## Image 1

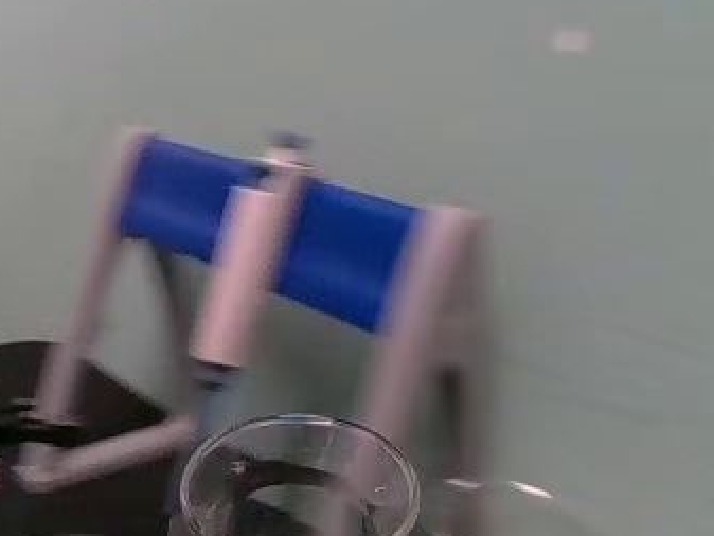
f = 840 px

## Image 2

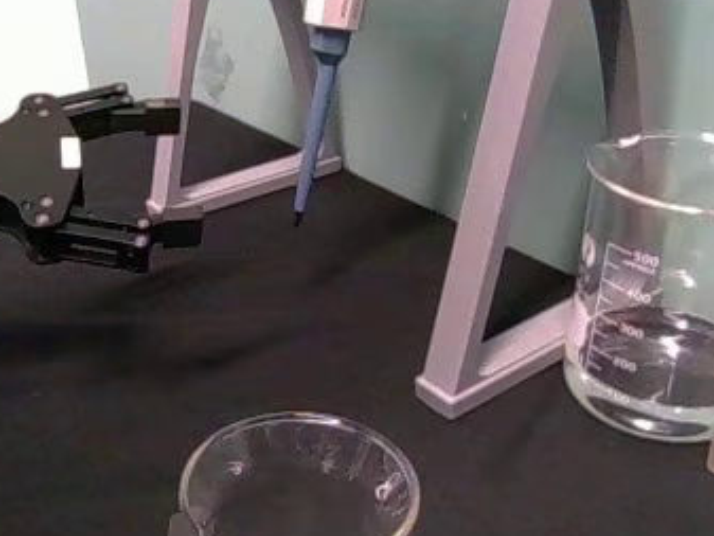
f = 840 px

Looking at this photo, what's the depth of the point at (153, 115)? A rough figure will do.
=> ~40 centimeters
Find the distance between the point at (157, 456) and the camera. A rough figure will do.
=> ~37 centimeters
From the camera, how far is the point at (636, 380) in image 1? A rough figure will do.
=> ~46 centimeters
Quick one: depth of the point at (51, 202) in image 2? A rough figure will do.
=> ~34 centimeters
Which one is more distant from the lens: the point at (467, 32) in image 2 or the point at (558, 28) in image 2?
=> The point at (467, 32) in image 2
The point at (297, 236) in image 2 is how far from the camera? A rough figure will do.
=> ~57 centimeters
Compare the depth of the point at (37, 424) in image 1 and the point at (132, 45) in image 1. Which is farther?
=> The point at (132, 45) in image 1
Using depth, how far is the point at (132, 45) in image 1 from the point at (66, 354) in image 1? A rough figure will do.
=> ~30 centimeters
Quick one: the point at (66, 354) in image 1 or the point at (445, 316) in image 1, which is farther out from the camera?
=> The point at (66, 354) in image 1
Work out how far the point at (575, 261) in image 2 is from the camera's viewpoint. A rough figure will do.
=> ~53 centimeters
